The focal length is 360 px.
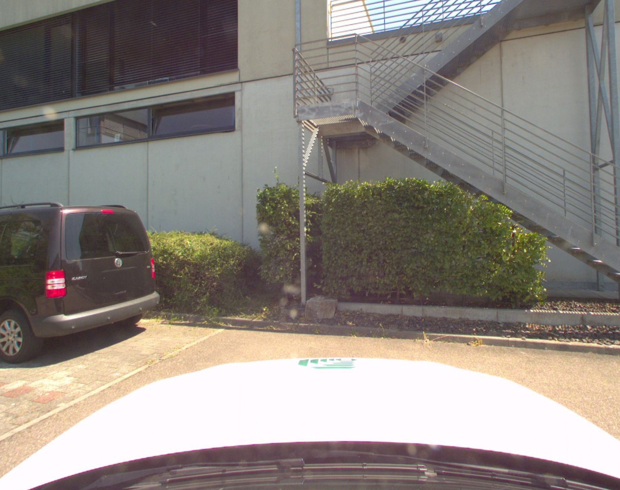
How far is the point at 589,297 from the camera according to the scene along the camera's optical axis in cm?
553

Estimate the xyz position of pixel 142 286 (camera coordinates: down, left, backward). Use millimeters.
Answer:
(550, 2255, -5028)

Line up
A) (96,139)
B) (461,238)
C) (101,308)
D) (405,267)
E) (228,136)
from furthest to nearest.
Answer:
(96,139)
(228,136)
(405,267)
(461,238)
(101,308)

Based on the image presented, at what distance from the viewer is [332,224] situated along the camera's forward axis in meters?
5.64

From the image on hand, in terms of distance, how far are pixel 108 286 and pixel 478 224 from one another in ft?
16.3

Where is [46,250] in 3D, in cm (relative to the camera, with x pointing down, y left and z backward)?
(5, 295, -418)

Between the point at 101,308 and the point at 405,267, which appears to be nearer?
the point at 101,308

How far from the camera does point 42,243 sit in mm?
4352

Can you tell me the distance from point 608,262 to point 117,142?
11124 millimetres

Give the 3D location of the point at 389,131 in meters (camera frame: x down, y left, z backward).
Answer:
(-1.70, -1.22, -5.37)

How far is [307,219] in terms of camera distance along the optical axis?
20.7 ft

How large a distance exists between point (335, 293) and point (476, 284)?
6.83 ft

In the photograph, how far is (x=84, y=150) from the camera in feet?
34.2

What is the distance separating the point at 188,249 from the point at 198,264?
32cm

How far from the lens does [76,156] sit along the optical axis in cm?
1058

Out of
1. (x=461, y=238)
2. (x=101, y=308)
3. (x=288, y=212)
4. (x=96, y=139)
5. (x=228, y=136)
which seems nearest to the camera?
(x=101, y=308)

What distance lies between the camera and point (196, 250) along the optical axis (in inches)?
253

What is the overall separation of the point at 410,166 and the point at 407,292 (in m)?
2.87

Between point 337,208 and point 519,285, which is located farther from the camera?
point 337,208

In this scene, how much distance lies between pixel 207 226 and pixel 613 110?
8.38 m

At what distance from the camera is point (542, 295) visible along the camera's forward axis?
213 inches

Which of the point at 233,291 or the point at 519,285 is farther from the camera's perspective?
the point at 233,291

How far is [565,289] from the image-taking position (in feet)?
20.6
